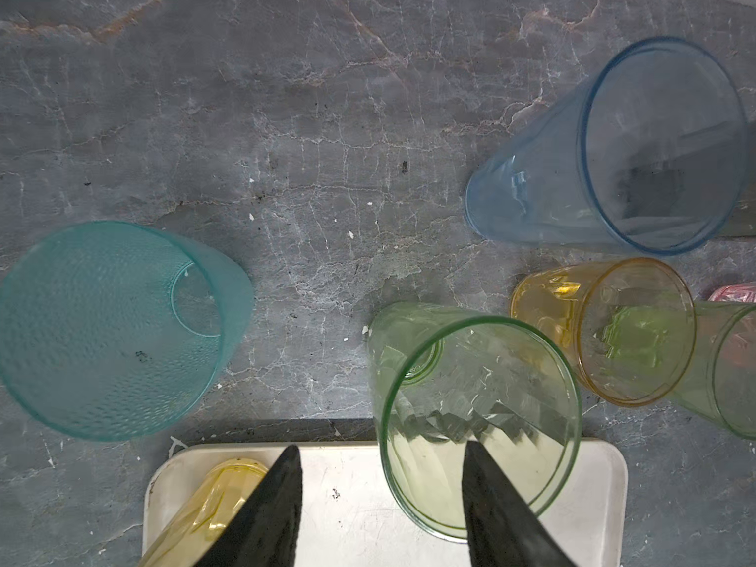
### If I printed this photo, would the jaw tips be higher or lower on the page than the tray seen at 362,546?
higher

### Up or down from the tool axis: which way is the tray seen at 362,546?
down

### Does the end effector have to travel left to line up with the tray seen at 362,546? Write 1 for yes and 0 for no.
1

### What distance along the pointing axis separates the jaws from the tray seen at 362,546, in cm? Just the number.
8.3

